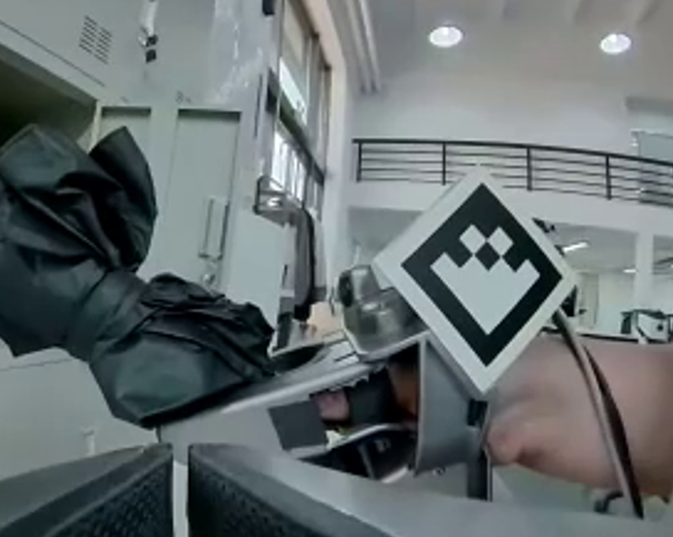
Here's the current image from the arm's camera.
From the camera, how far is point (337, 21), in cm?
540.9
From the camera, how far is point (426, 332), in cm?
15.0
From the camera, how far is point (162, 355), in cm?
15.0
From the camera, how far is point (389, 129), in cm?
697.5
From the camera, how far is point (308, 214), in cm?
279.9
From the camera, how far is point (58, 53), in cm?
39.8
